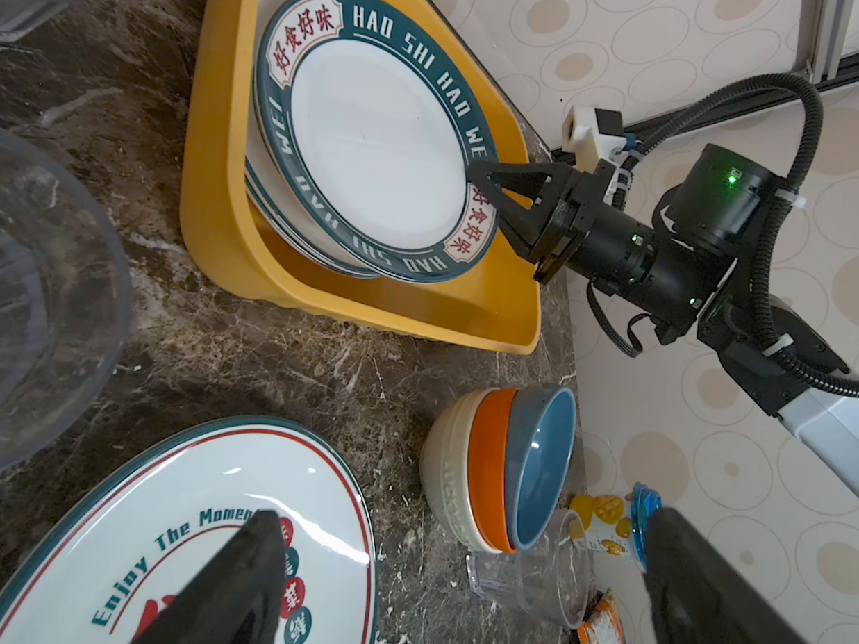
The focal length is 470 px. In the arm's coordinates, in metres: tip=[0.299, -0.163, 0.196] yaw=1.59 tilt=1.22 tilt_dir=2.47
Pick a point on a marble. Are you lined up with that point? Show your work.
Marble: pixel (257, 369)
Going straight down, the gripper lands at: (39, 499)
Offset right in the image ~ 0.089 m
Offset up in the image ~ 0.058 m
Image right, in the arm's axes = (cos(yaw), sin(yaw)) = (cos(1.59), sin(1.59)) = (-0.019, 1.000)
Image up, in the arm's axes = (-sin(yaw), cos(yaw)) = (-1.000, -0.019)
Move = offset right * image right + offset up * image up = 0.089 * (-0.019, 1.000) + 0.058 * (-1.000, -0.019) = (-0.060, 0.088) m
New position = tip + move = (0.299, -0.163) + (-0.060, 0.088) = (0.239, -0.075) m
Length of the move = sqrt((-0.060)**2 + 0.088**2) = 0.107 m
Lined up (within 0.02 m)? 0.107 >= 0.02, so no
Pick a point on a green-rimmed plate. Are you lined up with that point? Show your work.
Green-rimmed plate: pixel (373, 126)
Going straight down, the gripper lands at: (39, 499)
Offset right in the image ~ 0.127 m
Offset up in the image ~ 0.224 m
Image right, in the arm's axes = (cos(yaw), sin(yaw)) = (cos(1.59), sin(1.59)) = (-0.019, 1.000)
Image up, in the arm's axes = (-sin(yaw), cos(yaw)) = (-1.000, -0.019)
Move = offset right * image right + offset up * image up = 0.127 * (-0.019, 1.000) + 0.224 * (-1.000, -0.019) = (-0.226, 0.123) m
New position = tip + move = (0.299, -0.163) + (-0.226, 0.123) = (0.073, -0.040) m
Length of the move = sqrt((-0.226)**2 + 0.123**2) = 0.257 m
Lined up (within 0.02 m)? 0.257 >= 0.02, so no
